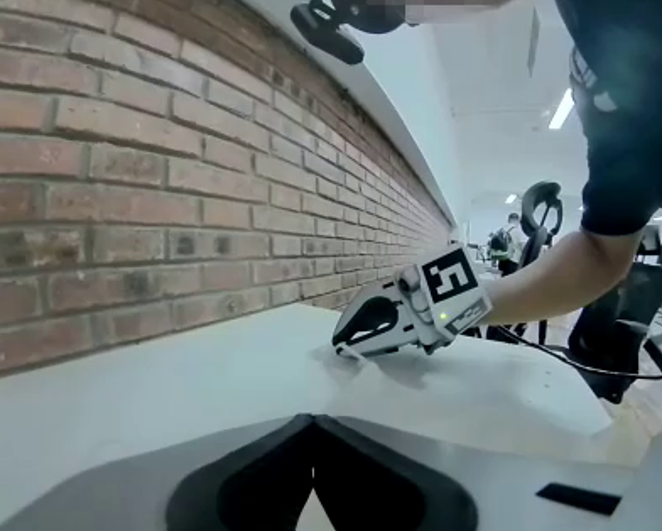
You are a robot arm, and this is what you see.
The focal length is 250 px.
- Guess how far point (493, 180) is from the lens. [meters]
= 4.17
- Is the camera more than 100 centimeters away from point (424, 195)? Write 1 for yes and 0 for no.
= 1
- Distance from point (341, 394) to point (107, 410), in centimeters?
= 24
